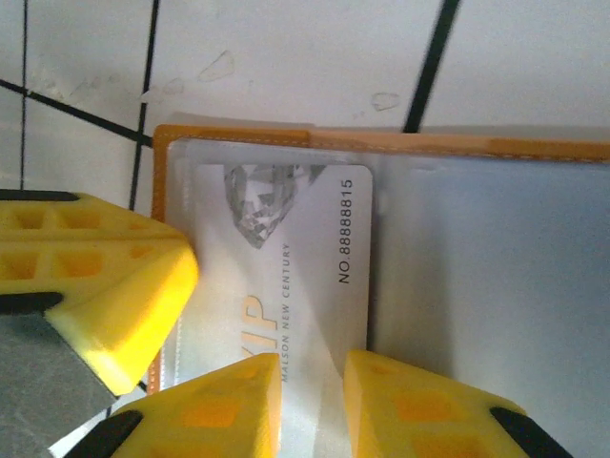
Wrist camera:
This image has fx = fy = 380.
How do I reposition the tool tip sideways and up or down so it's aimed at the pale credit card @ <286, 277>?
1 cm left, 2 cm up

